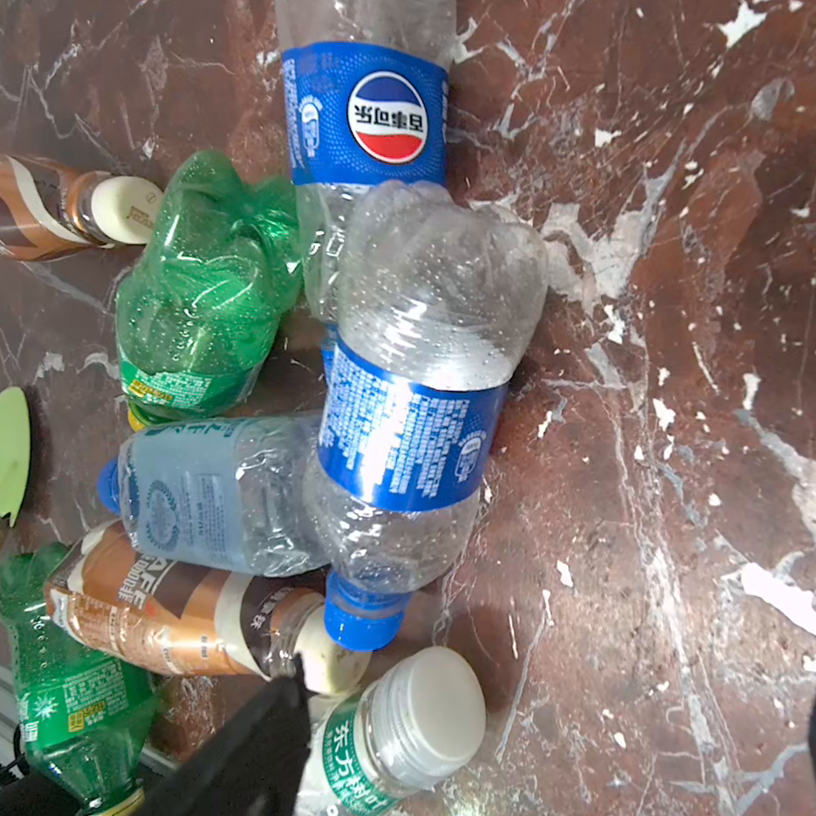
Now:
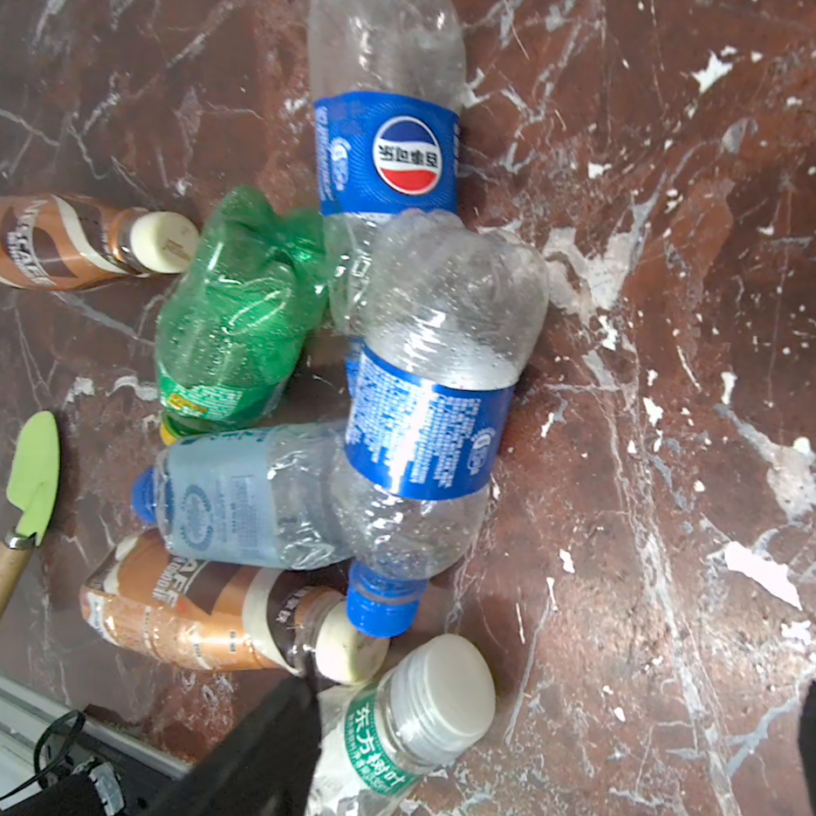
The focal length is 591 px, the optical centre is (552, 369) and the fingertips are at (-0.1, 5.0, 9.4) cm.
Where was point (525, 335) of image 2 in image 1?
[521, 328]
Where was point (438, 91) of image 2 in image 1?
[424, 43]
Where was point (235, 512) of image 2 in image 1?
[201, 513]
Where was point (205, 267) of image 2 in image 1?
[162, 242]
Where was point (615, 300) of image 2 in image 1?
[623, 287]
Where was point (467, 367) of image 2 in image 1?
[453, 365]
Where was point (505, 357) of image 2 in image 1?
[497, 353]
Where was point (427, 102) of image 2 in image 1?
[411, 56]
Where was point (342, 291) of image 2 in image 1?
[316, 271]
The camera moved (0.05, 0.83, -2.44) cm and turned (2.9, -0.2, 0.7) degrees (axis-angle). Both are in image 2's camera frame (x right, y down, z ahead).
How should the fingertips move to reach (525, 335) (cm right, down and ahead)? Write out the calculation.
Same point in image 1: (521, 328)
Lens distortion: small
With the camera's turn undone = (521, 328) rotated by (-2.9, 0.2, -0.7) degrees = (523, 358)
Parallax in y = 358 − 335 = 23 px
Pixels from centre = 358 − 369 = -11 px
Depth = (focal length × move down − pixels from centre × move ahead) ÷ parallax = (591 × 0.83 − (-11) × (-2.44)) ÷ 23 = (490.53 − 26.84) ÷ 23 = 463.69 ÷ 23 = 20.2 cm
Right of the camera = (x − centre x) × depth ÷ focal length = (525 − 552) × 20.2 ÷ 591 = -0.9 cm
Down from the camera = (y − centre y) × depth ÷ focal length = (335 − 369) × 20.2 ÷ 591 = -1.2 cm
Offset = (right, down, depth) − fingertips = (-0.9, -1.2, 20.2) − (-0.1, 5.0, 9.4) = (-0.8, -6.2, 10.8) cm
If I closed now, would that point be between the fingertips? no
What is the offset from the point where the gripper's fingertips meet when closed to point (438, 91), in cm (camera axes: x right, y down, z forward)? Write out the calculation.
Same point in image 1: (424, 43)
Lens distortion: small
With the camera's turn undone = (424, 43) rotated by (-2.9, 0.2, -0.7) degrees = (426, 83)
Parallax in x = 426 − 438 = -12 px
Pixels from centre = 426 − 552 = -126 px
Depth = (focal length × move right − pixels from centre × move ahead) ÷ parallax = (591 × 0.05 − (-126) × (-2.44)) ÷ (-12) = (29.55 − 307.44) ÷ (-12) = -277.89 ÷ (-12) = 23.2 cm
Right of the camera ≈ -4.5 cm
Down from the camera ≈ -10.2 cm
Offset = (right, down, depth) − fingertips = (-4.5, -10.2, 23.2) − (-0.1, 5.0, 9.4) = (-4.4, -15.2, 13.8) cm
If I closed now, would that point be between the fingertips? no
